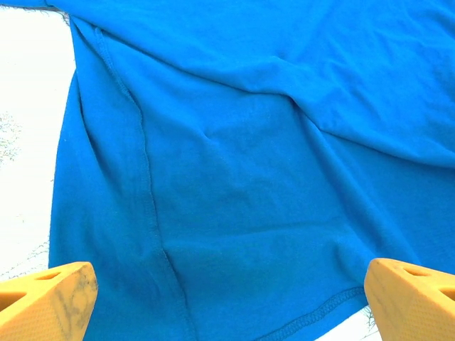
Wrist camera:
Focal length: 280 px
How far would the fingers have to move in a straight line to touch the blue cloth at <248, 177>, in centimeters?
13.8
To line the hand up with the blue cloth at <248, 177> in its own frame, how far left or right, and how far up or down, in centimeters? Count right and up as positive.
(1.6, -3.1)
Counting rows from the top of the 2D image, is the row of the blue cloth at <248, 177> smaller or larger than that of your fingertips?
smaller
